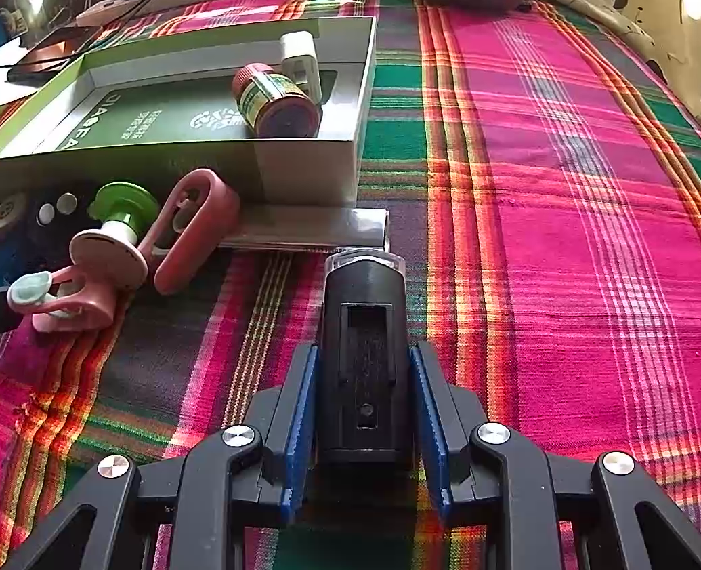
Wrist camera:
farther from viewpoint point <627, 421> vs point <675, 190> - Point <675, 190>
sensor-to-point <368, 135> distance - 8 inches
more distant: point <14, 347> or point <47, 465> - Point <14, 347>
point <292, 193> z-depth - 6 inches
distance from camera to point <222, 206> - 6 inches
